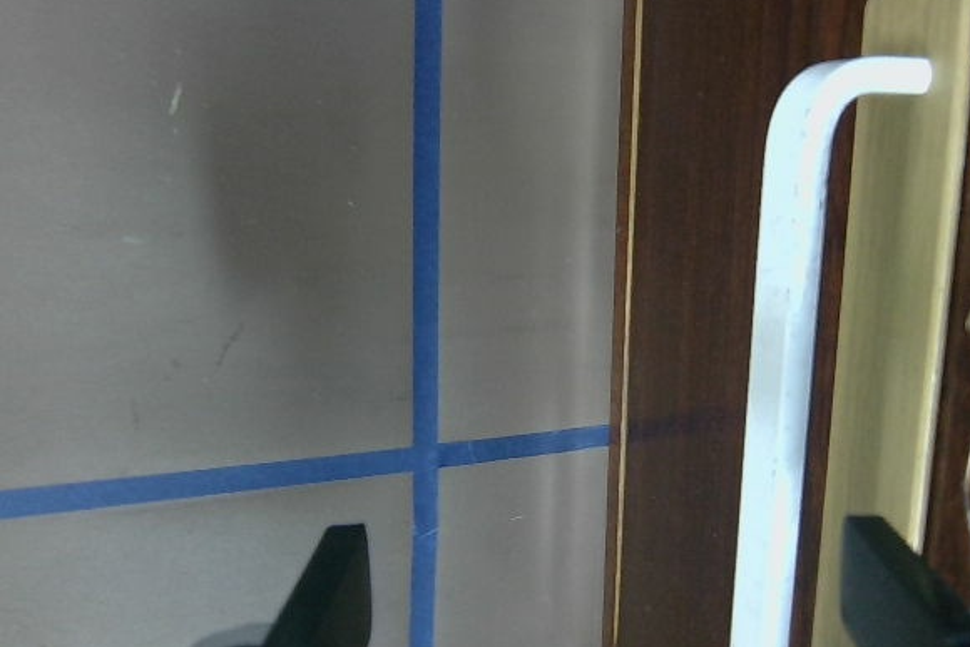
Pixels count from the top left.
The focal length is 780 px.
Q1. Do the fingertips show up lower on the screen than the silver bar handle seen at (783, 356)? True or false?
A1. True

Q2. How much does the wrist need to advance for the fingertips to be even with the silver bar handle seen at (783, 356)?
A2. 0.8 centimeters

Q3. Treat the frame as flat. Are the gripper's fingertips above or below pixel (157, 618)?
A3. Above

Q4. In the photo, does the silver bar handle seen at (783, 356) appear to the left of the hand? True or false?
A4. False

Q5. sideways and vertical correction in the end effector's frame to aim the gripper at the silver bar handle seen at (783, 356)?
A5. 3.9 centimeters to the right, 3.6 centimeters up

